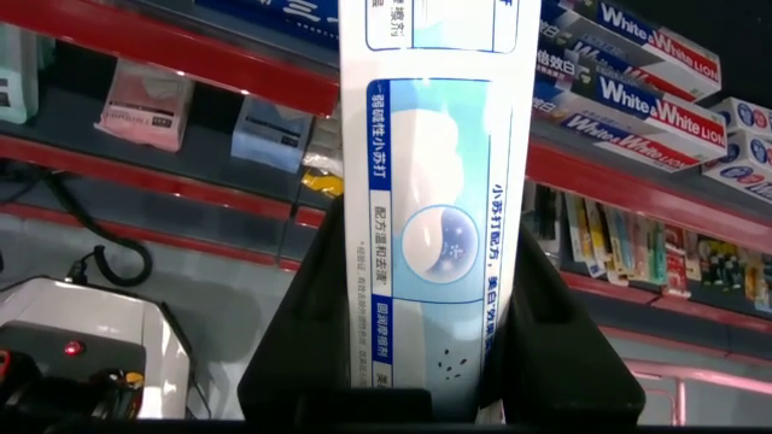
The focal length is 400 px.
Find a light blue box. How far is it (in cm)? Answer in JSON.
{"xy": [272, 130], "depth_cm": 67.1}
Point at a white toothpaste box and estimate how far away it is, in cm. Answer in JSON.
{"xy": [438, 54], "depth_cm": 6.8}
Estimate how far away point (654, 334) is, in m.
1.33
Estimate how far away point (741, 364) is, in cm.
145.2
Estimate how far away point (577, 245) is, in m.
0.81
